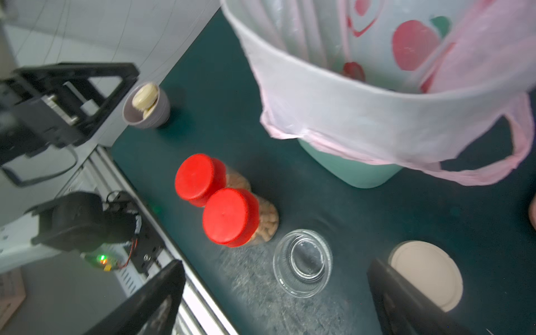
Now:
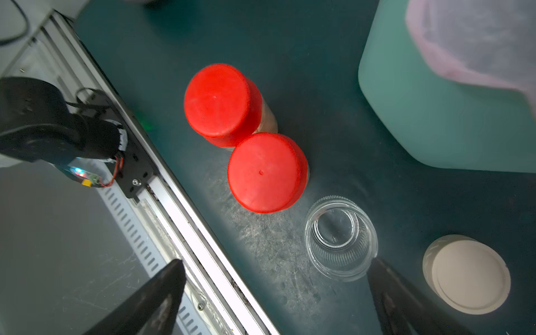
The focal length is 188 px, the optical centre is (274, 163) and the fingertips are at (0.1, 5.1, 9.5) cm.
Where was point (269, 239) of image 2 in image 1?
[257, 284]
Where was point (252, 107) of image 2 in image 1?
[217, 174]
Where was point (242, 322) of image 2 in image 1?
out of view
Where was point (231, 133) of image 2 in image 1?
[204, 194]
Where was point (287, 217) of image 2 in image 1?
[269, 260]
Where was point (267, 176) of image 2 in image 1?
[226, 216]
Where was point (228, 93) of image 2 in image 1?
[201, 169]
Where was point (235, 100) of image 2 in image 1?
[205, 172]
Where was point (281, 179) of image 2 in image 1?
[236, 215]
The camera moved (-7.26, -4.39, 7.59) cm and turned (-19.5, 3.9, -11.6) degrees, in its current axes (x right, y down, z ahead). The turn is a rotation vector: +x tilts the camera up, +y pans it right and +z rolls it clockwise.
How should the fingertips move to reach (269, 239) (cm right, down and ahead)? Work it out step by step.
Same point in image 1: (257, 284)
Lens distortion: small
With the camera's turn undone = (257, 284) rotated by (19.5, -3.9, 11.6) degrees = (232, 202)
Shift in x = 232 - 269 = -37 px
Pixels from centre = 232 - 274 = -42 px
Depth = (focal length * move right - pixels from centre * move ahead) / shift = (188 * (-7.26) - (-42) * 7.59) / (-37) = (-1364.88 - (-318.78)) / (-37) = -1046.1 / (-37) = 28.3 cm
Right of the camera ~ -0.7 cm
Down from the camera ~ 10.8 cm
From the fingertips = (right, down, depth) - fingertips = (-0.7, 10.8, 28.3) - (0.1, 5.1, 9.5) = (-0.8, 5.7, 18.8) cm
Between the fingers? no
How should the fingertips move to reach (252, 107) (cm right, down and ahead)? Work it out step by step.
Same point in image 1: (217, 174)
Lens distortion: small
With the camera's turn undone = (217, 174) rotated by (19.5, -3.9, 11.6) degrees = (205, 94)
Shift in x = 205 - 252 = -47 px
Pixels from centre = 205 - 274 = -69 px
Depth = (focal length * move right - pixels from centre * move ahead) / shift = (188 * (-7.26) - (-69) * 7.59) / (-47) = (-1364.88 - (-523.71)) / (-47) = -841.17 / (-47) = 17.9 cm
Right of the camera ~ -2.1 cm
Down from the camera ~ -4.9 cm
From the fingertips = (right, down, depth) - fingertips = (-2.1, -4.9, 17.9) - (0.1, 5.1, 9.5) = (-2.2, -10.0, 8.4) cm
Between the fingers? no
